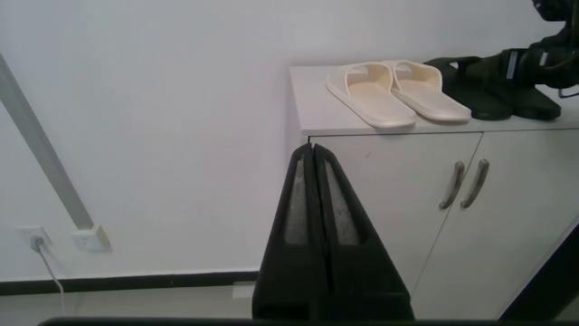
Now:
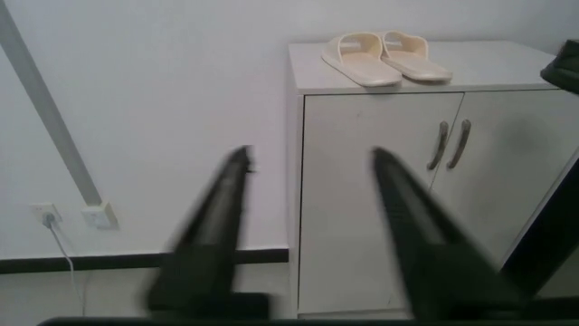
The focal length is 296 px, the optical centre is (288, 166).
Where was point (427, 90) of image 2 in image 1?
[443, 130]
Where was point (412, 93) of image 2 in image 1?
[427, 133]
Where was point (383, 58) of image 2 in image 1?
[393, 90]
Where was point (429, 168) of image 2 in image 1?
[442, 208]
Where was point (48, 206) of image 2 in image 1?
[36, 229]
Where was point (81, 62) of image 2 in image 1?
[69, 84]
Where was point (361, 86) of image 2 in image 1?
[371, 127]
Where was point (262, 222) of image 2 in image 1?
[261, 245]
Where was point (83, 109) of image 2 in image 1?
[72, 132]
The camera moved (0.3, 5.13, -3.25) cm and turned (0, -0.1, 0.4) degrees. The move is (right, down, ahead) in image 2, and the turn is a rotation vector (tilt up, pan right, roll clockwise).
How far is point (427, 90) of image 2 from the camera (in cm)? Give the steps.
Match in image 1: (443, 130)
Lens distortion: small
Corrected for the turn = (443, 130) rotated by (0, 0.1, -0.4) degrees = (443, 129)
Disparity in y = 129 - 90 = 39 px
Pixels from centre = 129 - 166 = -37 px
Depth = (focal length · move down - pixels from centre · move ahead) / disparity = (296 · 5.13 - (-37) · (-3.25)) / 39 = (1518.48 - 120.25) / 39 = 1398.23 / 39 = 35.9 cm
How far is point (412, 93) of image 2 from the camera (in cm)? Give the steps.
Match in image 1: (427, 133)
Lens distortion: small
Corrected for the turn = (427, 133) rotated by (0, 0.1, -0.4) degrees = (427, 132)
Disparity in y = 132 - 93 = 39 px
Pixels from centre = 132 - 166 = -34 px
Depth = (focal length · move down - pixels from centre · move ahead) / disparity = (296 · 5.13 - (-34) · (-3.25)) / 39 = (1518.48 - 110.5) / 39 = 1407.98 / 39 = 36.1 cm
